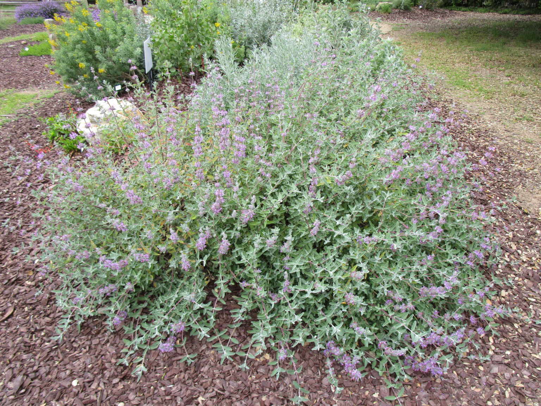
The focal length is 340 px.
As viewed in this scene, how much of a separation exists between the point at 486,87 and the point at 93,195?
7884 mm

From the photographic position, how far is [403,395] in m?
2.13

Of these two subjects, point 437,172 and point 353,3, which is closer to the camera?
point 437,172

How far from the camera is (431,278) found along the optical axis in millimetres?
2551

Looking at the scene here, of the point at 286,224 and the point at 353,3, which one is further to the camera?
the point at 353,3

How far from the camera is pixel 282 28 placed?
6.80 metres

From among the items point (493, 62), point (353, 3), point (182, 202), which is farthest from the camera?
point (353, 3)

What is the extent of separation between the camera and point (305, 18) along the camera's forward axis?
25.0 feet

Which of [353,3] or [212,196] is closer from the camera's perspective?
[212,196]

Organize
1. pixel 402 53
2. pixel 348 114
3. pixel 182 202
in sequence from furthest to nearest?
1. pixel 402 53
2. pixel 348 114
3. pixel 182 202

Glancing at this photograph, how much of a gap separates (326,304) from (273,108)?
205 centimetres

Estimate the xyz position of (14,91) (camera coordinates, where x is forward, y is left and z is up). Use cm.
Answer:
(655, 500, 218)

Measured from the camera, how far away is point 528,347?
2.43m

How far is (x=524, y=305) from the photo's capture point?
2703 millimetres

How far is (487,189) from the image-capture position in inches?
152

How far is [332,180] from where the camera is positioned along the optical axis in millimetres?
2574

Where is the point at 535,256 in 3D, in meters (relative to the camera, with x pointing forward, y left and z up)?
(3.10, -2.45, -0.49)

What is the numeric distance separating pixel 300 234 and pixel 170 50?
449cm

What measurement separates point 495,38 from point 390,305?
42.4ft

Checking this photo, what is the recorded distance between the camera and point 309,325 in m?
2.30

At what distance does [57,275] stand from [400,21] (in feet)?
55.7

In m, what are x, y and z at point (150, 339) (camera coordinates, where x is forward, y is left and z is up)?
(2.35, 0.84, -0.96)

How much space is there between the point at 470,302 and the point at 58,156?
15.2 ft
